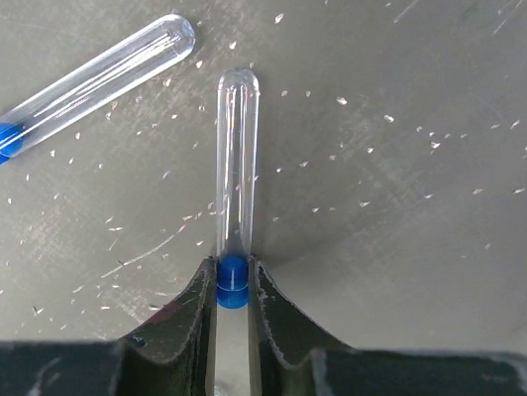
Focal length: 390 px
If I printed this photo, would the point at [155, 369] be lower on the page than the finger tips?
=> yes
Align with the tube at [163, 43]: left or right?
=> left
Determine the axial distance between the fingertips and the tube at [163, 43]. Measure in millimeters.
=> roughly 35 mm
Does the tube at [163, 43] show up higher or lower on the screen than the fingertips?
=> higher
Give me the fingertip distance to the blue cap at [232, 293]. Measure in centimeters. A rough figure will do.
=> roughly 1 cm
